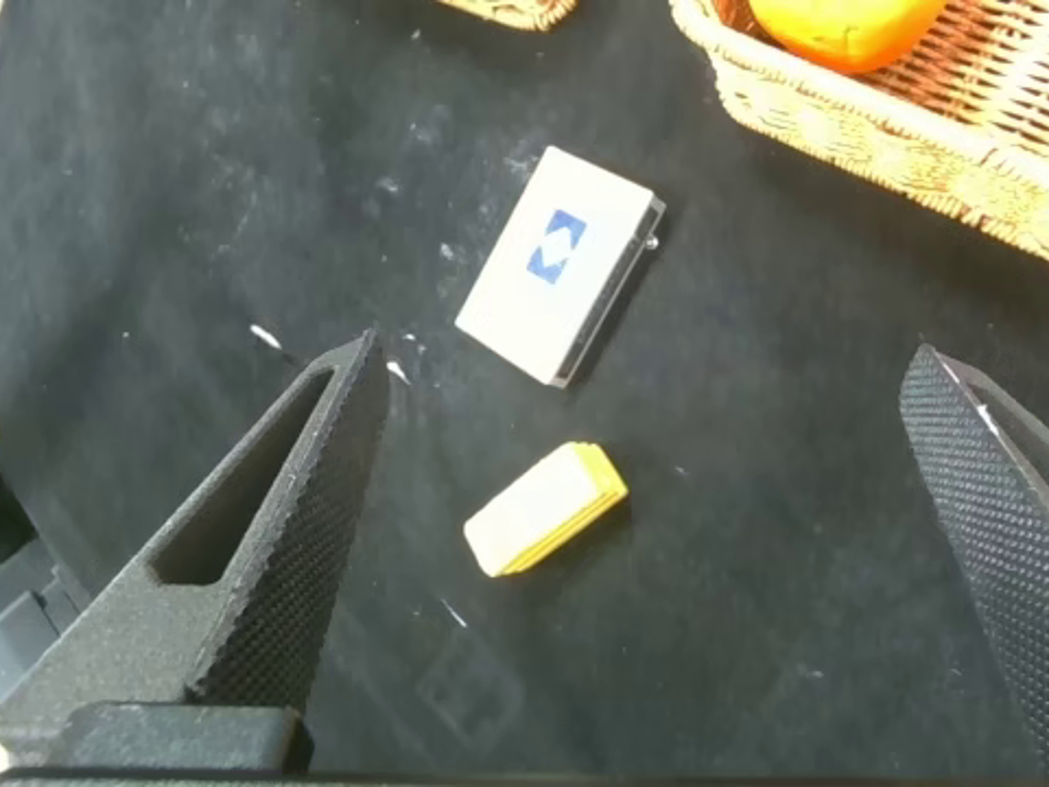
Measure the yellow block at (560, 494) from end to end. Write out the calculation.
True size: about 7.1 cm
Edge pixels: (477, 558), (608, 459)
Size in the image = sqrt((608 - 477)^2 + (558 - 459)^2) = 164 px
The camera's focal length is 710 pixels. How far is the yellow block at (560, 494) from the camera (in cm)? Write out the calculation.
Distance from the camera = focal length * true size / size in the image = 710 * 7.1 / 164 = 30.7 cm
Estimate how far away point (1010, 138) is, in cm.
26.5
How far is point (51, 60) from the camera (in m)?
0.571
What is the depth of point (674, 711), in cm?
29.6
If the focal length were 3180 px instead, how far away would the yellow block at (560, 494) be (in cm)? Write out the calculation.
Distance from the camera = focal length * true size / size in the image = 3180 * 7.1 / 164 = 137.7 cm
